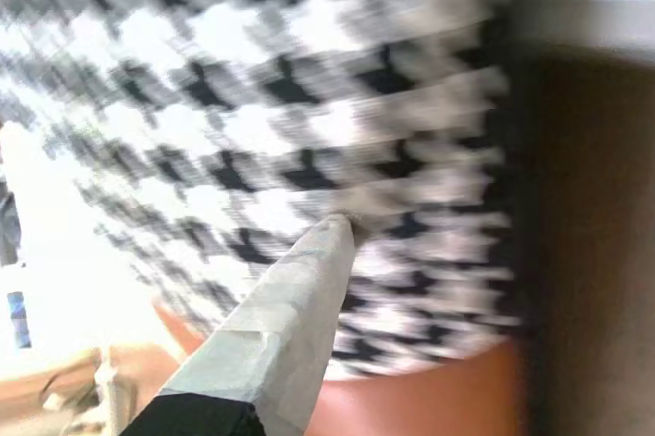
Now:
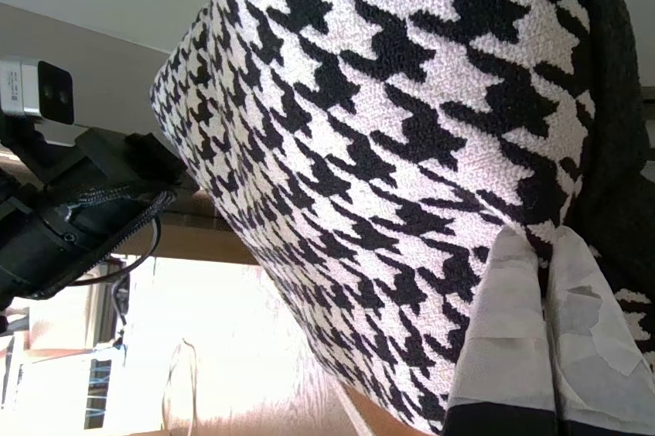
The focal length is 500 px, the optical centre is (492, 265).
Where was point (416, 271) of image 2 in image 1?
moved
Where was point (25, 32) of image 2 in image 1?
out of view
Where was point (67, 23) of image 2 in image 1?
out of view
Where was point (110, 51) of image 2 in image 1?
out of view
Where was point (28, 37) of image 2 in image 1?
out of view
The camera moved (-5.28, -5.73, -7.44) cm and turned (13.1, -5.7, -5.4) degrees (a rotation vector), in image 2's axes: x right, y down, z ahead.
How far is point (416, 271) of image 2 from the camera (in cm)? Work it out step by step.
Same point in image 1: it moved, so can't triangulate
Estimated depth ≈ 17.3 cm
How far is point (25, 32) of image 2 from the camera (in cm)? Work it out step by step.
Same point in image 1: out of view, so can't triangulate
Estimated depth ≈ 42.6 cm
